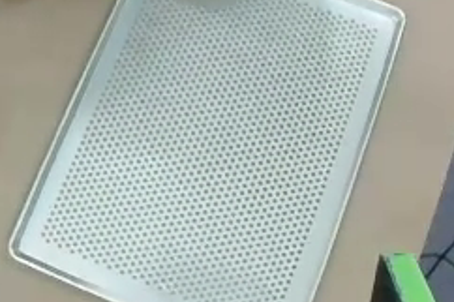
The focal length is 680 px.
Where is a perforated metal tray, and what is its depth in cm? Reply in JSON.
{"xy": [186, 201], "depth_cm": 69.1}
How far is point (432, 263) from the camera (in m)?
1.498
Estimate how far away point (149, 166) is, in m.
0.702
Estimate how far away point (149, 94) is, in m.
0.722
